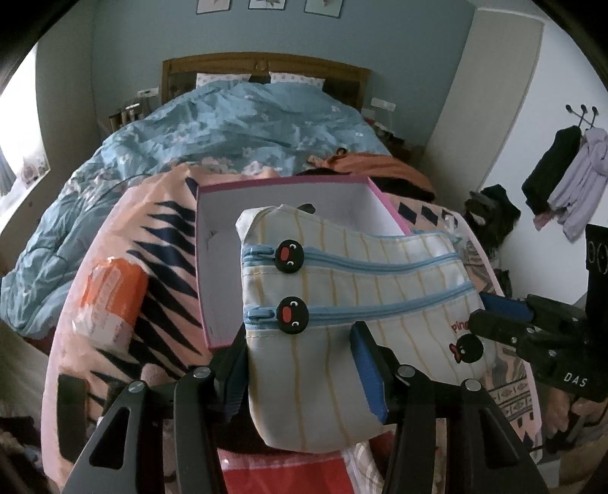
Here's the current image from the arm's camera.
[request] How far back from the lens is pixel column 314, row 420, in centimeters? A rough figure will do. Don't use digits.
[reply] Nine centimetres.
[request] How far back from the lens is pixel column 383, row 285, in centimeters? A rough figure will do. Don't use digits.
[reply] Fifteen centimetres.
[request] How far back from the lens is pixel column 161, row 197, in centimeters? A rough figure will do. Don't use digits.
[reply] Forty centimetres.
[request] How far back from the lens is pixel column 251, row 138, in centimeters? A rough figure will do. Don't use digits.
[reply] Eighty-two centimetres.
